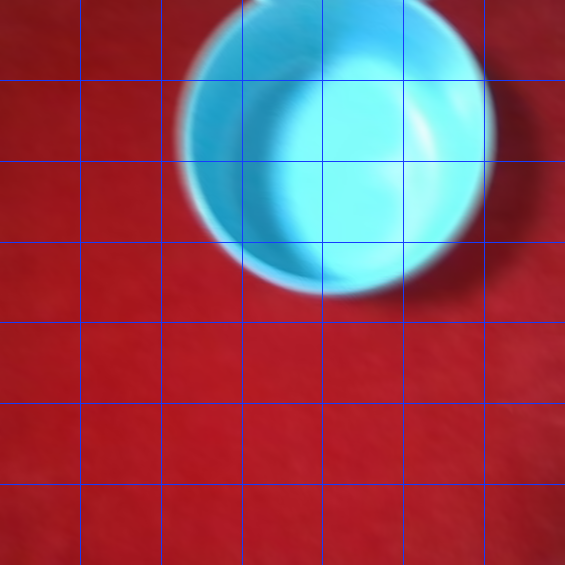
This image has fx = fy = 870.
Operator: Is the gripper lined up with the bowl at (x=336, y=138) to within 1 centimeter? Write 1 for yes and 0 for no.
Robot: 0
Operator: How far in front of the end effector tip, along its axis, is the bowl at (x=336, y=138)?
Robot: 27.9 centimeters
